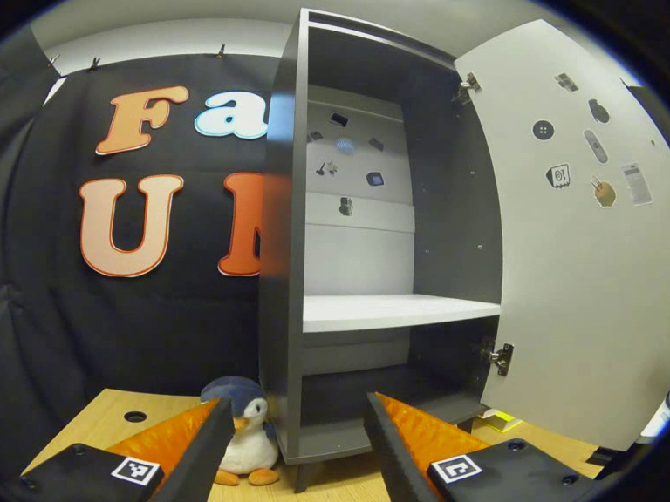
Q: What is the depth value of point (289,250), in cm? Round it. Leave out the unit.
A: 27
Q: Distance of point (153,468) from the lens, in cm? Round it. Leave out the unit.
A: 5
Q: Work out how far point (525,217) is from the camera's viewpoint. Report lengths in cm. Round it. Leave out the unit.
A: 37
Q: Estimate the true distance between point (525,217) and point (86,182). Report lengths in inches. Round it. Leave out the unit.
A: 41
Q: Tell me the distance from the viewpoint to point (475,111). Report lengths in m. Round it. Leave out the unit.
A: 0.46
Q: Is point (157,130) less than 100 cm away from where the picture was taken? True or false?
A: True.
